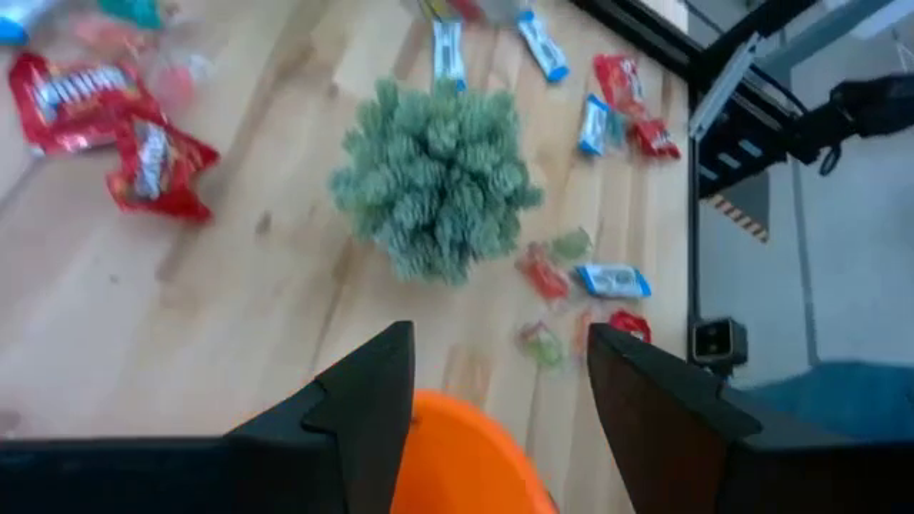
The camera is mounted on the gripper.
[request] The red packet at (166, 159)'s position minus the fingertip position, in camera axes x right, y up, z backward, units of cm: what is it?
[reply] (-20.9, 8.8, -20.0)
